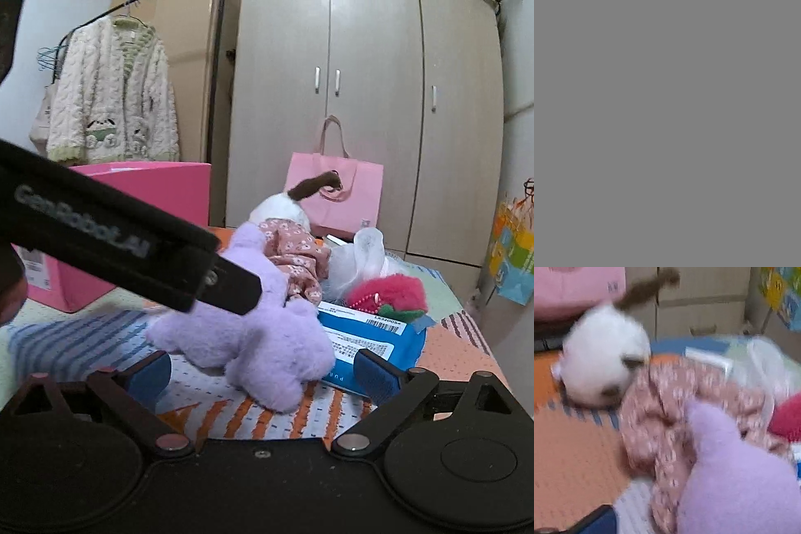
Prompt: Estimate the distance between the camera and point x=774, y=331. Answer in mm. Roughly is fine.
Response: Approx. 1150 mm.

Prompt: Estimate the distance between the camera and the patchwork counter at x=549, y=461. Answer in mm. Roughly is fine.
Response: Approx. 251 mm.

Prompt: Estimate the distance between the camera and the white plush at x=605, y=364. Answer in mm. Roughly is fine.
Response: Approx. 280 mm.

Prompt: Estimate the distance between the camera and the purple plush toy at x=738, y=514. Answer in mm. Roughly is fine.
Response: Approx. 148 mm.

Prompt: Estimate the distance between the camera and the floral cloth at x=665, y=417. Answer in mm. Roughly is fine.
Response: Approx. 217 mm.

